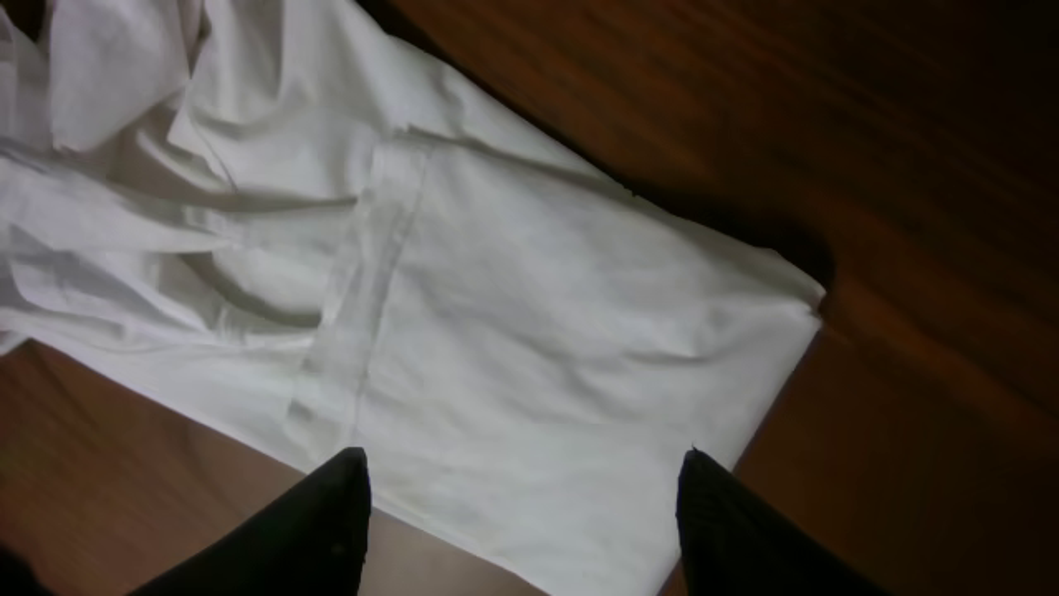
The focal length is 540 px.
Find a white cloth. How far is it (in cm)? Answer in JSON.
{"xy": [351, 270], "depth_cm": 25.5}
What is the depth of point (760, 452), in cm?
24.0
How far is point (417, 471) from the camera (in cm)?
26.6
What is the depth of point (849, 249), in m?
0.219
